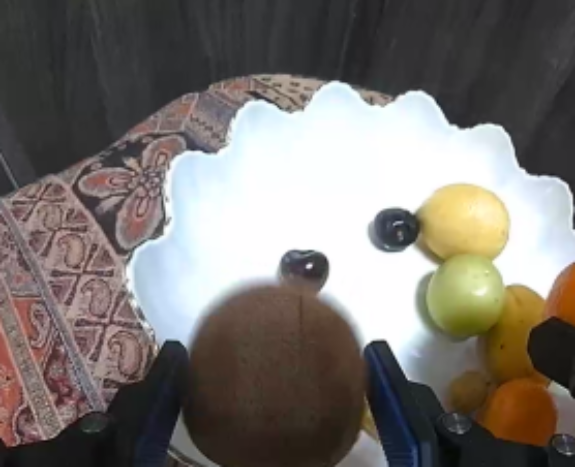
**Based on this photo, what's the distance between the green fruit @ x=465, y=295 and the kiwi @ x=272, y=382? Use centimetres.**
14.9

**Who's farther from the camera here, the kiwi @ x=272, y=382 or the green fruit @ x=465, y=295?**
green fruit

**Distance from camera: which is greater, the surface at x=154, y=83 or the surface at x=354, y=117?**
surface at x=154, y=83

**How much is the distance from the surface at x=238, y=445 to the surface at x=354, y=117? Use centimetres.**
22.1

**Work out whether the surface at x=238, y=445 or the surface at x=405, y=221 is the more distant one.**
surface at x=405, y=221

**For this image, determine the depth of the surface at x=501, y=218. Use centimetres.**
21.7

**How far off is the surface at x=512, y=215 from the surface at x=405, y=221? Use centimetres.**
8.8

